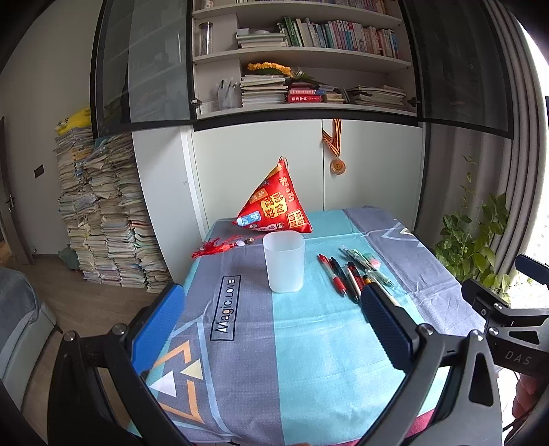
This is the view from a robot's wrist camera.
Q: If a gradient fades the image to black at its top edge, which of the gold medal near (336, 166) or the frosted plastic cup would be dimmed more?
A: the gold medal
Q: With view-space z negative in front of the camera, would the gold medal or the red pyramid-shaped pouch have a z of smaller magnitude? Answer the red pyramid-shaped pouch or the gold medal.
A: the red pyramid-shaped pouch
